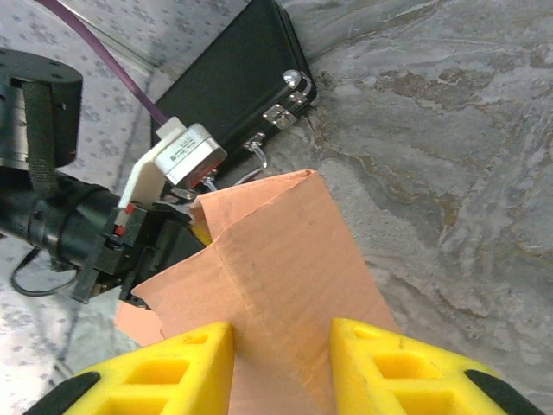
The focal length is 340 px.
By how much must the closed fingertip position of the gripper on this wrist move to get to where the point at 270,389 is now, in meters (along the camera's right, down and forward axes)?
(-0.003, 0.017, 0.003)

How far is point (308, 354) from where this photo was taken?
0.095m

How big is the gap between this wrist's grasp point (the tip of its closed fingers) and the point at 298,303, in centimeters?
1.0

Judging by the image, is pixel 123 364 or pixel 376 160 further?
pixel 376 160

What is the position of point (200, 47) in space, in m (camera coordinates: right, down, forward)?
(-0.169, -0.347, 0.728)

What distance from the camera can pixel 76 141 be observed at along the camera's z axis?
0.753 ft

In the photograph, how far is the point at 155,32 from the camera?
75.0 centimetres

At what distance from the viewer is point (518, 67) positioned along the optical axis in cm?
29.3

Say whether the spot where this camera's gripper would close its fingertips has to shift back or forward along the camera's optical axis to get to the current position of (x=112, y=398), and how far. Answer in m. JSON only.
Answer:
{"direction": "back", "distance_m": 0.035}

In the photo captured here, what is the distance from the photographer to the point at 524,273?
24.9cm

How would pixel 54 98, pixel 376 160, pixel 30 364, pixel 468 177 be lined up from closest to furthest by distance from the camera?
pixel 54 98 < pixel 468 177 < pixel 376 160 < pixel 30 364

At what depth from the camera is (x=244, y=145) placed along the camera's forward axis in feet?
1.502

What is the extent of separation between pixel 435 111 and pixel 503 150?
0.248 ft

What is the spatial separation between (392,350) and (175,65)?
82.6cm

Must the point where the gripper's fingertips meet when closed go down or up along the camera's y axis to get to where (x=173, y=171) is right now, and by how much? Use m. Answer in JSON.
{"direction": "up", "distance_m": 0.059}

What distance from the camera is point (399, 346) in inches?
2.87

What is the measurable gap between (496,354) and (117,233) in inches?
10.95

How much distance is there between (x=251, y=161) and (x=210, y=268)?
40.8 centimetres

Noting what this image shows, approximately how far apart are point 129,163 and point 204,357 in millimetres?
793

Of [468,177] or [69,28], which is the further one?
[69,28]

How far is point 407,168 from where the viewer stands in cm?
33.3

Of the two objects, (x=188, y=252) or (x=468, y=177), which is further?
(x=468, y=177)

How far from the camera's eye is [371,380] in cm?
6.0

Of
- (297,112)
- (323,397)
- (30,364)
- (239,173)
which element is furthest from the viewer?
(30,364)

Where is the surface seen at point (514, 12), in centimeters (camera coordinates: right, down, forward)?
(21.8, -18.0, 30.8)

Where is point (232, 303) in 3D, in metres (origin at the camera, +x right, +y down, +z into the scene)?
(-0.012, 0.026, 0.090)

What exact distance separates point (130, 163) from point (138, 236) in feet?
2.088
